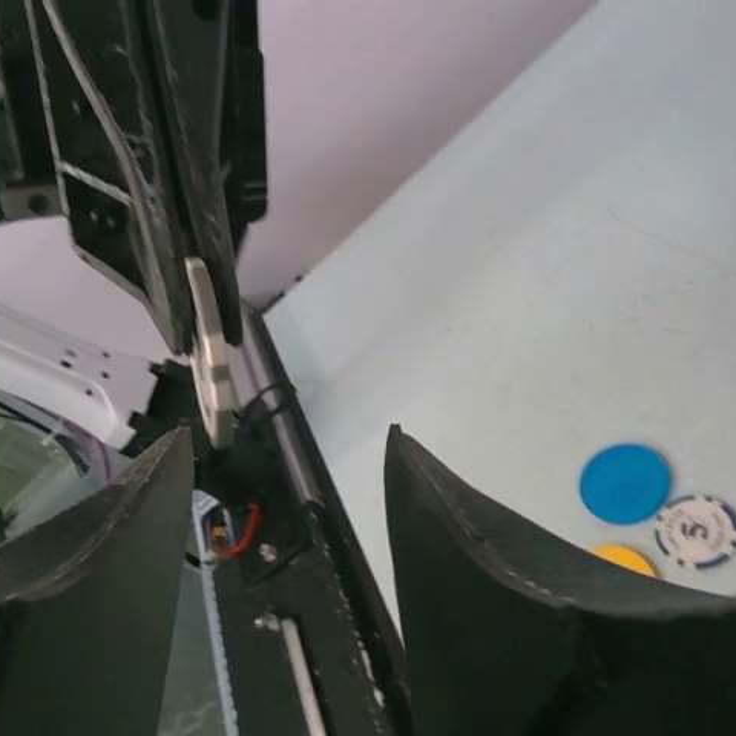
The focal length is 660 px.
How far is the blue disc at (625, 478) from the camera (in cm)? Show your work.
Real size ≈ 4.7 cm
Opposite edges: (625, 445), (625, 523)
Apparent size = 523 − 445 = 78 px
Depth = focal length × real size ÷ apparent size = 660 × 4.7 ÷ 78 = 39.8 cm
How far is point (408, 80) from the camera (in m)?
0.748
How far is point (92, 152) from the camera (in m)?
0.178
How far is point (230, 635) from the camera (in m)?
0.532
